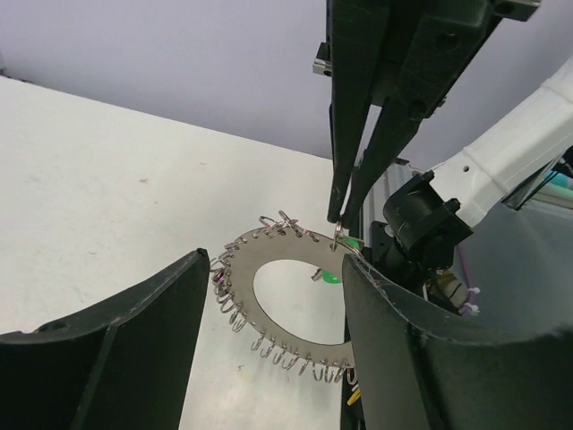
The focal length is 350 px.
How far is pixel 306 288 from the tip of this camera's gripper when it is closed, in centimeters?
30.2

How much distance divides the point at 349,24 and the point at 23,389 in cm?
14.4

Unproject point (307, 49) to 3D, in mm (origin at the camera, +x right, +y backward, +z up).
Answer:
(38, -585, 283)

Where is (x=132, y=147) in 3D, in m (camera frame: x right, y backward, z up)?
(-0.251, -0.576, 0.118)

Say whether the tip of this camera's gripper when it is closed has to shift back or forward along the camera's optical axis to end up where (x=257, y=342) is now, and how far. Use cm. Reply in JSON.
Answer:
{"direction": "forward", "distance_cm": 22.6}

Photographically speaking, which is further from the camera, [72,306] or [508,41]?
[508,41]

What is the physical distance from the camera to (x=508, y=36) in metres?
0.524

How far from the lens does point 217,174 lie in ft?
1.860

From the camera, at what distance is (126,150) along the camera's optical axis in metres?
0.566

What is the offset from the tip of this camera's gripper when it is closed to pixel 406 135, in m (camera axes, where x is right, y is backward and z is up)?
(0.061, -0.013, 0.056)

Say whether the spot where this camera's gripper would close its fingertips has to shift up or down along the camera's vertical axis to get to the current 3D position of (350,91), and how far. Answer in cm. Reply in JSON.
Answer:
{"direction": "up", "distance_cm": 7.4}

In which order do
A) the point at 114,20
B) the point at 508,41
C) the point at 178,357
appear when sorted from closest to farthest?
the point at 178,357
the point at 508,41
the point at 114,20

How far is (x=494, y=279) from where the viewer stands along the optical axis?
518 millimetres

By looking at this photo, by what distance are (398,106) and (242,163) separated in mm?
465

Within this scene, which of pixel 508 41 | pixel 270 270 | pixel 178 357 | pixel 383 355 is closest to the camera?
pixel 383 355

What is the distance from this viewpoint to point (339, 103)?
162 mm

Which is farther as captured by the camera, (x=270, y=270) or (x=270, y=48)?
(x=270, y=48)

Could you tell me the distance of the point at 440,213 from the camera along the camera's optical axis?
1.171 feet

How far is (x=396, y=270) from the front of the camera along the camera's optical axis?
1.446ft

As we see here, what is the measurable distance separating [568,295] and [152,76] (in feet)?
2.588

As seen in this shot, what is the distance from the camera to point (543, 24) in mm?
509

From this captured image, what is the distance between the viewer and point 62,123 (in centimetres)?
58.7

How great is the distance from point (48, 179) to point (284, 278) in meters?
0.358

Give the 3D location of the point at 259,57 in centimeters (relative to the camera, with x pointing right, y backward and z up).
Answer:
(-4.4, -60.6, 27.9)

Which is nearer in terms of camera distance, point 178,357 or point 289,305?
point 178,357

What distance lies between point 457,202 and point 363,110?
0.236 meters

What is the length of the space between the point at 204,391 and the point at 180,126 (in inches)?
18.53
